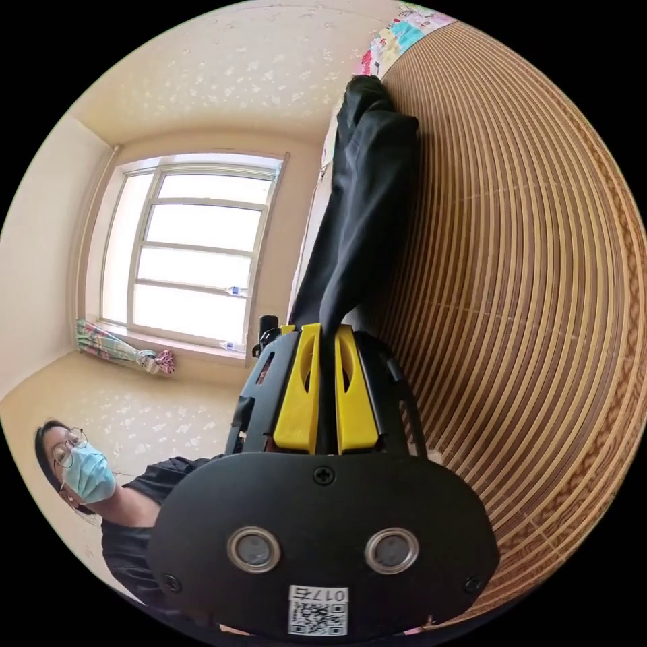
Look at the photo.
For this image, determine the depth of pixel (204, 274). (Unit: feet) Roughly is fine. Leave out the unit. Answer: 5
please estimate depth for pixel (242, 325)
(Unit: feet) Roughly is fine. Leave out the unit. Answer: 6
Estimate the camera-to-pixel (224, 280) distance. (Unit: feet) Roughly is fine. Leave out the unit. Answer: 6
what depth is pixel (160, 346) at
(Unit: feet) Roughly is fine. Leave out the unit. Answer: 5
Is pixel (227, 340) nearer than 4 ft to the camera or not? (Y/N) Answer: N
